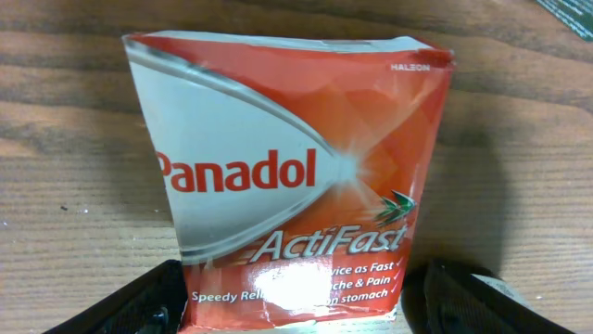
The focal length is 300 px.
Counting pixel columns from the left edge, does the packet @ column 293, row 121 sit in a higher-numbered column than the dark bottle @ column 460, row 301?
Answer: no
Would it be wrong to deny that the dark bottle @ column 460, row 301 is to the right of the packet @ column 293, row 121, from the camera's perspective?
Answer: yes
